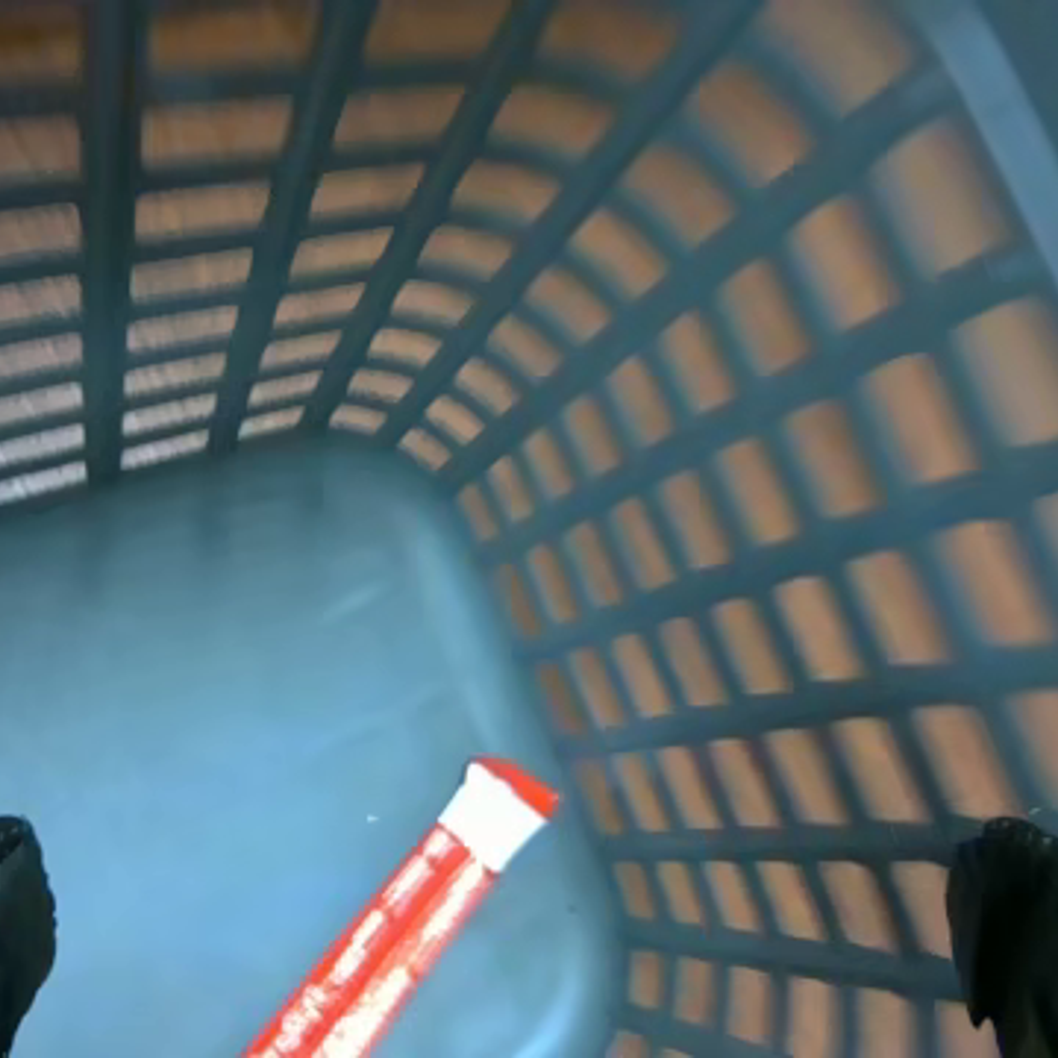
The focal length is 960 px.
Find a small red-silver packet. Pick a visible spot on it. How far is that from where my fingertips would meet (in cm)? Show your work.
Where the fingertips would meet: at (506, 869), depth ≈ 9.5 cm
Small red-silver packet: at (365, 980), depth ≈ 29.0 cm
Forward = object depth − fingertip depth = 29.0 − 9.5 = 19.5 cm
Right of the fingertips ≈ -4.5 cm
Down from the fingertips ≈ 10.3 cm
Distance = √(forward² + right² + down²) = √(19.5² + (-4.5)² + 10.3²) = 22.5 cm
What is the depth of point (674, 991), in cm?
30.1
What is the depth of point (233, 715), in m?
0.297
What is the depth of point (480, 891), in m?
0.313
